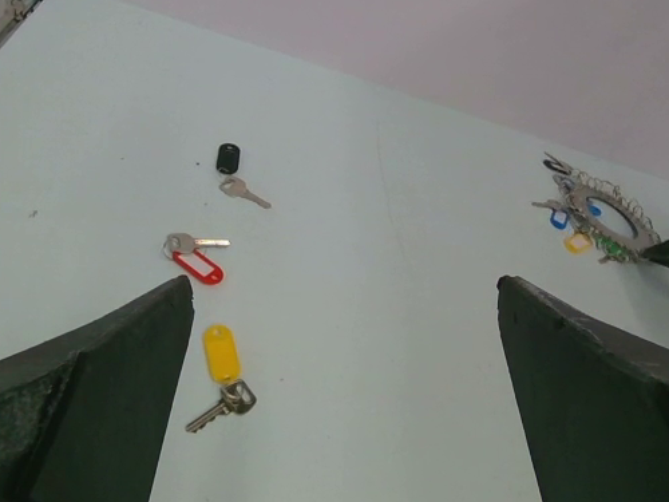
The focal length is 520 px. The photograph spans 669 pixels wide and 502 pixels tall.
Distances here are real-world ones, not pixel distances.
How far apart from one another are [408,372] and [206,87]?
401mm

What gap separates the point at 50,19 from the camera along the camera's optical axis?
59.6 cm

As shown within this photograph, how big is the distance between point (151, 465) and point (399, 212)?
19.36 inches

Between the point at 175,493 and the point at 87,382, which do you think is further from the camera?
the point at 175,493

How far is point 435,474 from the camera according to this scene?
0.408m

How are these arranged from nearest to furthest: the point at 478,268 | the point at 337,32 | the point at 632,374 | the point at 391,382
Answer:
the point at 632,374
the point at 391,382
the point at 478,268
the point at 337,32

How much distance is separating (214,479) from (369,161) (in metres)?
0.402

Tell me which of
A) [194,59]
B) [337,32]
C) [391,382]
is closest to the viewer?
[391,382]

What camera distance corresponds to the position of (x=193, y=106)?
58.6 centimetres

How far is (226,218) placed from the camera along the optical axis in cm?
49.9

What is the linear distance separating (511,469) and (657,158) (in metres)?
0.678

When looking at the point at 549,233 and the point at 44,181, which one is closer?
the point at 44,181

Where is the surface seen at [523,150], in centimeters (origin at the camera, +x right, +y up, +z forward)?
(28.9, 15.3, 78.3)

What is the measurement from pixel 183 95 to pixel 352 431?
0.410m

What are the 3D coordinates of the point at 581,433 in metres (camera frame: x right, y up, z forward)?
(0.046, -0.034, 0.098)

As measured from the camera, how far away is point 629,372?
0.082 meters

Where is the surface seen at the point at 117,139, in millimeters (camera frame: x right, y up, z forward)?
(-214, 110, 514)

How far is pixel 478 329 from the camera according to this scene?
52.0 centimetres

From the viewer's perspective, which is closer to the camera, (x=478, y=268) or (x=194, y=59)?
(x=478, y=268)

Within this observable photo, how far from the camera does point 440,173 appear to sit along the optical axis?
0.669 meters

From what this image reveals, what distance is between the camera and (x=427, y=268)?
1.803 ft

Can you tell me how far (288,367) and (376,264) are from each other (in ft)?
0.506

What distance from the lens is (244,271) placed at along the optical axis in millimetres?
468
